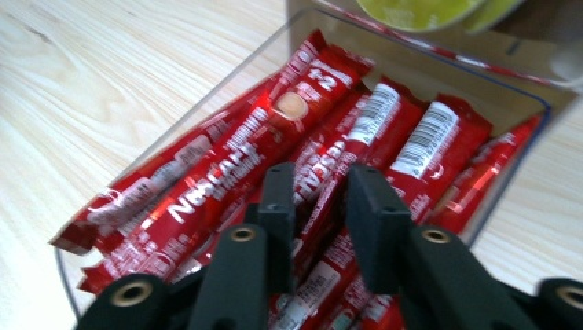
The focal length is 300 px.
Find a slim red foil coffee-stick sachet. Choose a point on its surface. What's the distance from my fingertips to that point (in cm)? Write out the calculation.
Where the fingertips would meet: at (314, 187), depth: about 11.2 cm
Slim red foil coffee-stick sachet: at (179, 227), depth: about 10.6 cm
Ahead = object depth - fingertip depth = 10.6 - 11.2 = -0.6 cm
Right of the fingertips: about -4.9 cm
Down from the fingertips: about 1.4 cm
Total distance = sqrt(ahead^2 + right^2 + down^2) = sqrt((-0.6)^2 + (-4.9)^2 + 1.4^2) = 5.1 cm
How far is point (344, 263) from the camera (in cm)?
9.9
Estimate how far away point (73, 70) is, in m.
0.27
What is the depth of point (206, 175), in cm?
11.2
